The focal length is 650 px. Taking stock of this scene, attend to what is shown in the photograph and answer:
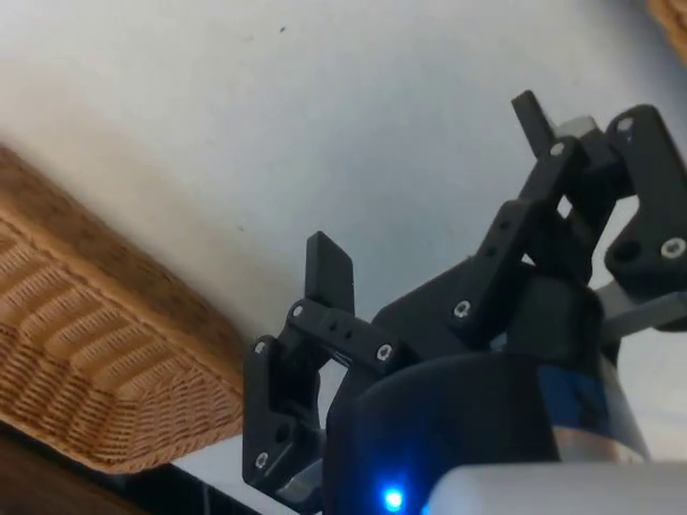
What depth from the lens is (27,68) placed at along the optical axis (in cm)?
36.3

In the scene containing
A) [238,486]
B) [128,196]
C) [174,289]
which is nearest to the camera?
[128,196]

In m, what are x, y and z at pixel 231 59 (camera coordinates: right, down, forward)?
(-0.061, -0.112, 0.350)

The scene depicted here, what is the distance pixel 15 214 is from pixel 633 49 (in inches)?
13.39

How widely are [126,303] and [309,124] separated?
155 millimetres

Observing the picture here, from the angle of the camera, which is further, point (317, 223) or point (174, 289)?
point (174, 289)

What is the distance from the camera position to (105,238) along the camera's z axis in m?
0.434

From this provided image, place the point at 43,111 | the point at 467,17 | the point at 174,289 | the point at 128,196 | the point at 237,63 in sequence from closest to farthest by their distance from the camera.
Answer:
the point at 467,17 < the point at 237,63 < the point at 43,111 < the point at 128,196 < the point at 174,289

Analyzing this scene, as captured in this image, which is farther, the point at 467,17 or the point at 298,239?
the point at 298,239

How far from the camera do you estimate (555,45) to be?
0.332 metres

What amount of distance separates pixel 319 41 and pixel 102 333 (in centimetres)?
29.5

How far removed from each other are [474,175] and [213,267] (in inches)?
7.64

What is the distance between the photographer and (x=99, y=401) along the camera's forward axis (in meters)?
0.554

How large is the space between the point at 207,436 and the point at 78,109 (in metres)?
0.256

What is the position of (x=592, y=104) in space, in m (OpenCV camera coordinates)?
(0.132, -0.088, 0.353)

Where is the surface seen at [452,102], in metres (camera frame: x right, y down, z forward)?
(0.058, -0.091, 0.357)

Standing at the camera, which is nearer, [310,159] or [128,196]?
[310,159]

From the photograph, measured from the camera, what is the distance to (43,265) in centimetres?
46.2

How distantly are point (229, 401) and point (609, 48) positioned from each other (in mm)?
351

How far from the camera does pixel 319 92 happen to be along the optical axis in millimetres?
359

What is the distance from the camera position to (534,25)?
1.066 ft

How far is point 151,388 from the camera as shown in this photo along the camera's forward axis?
0.552 meters

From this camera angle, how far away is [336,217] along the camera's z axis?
16.59 inches
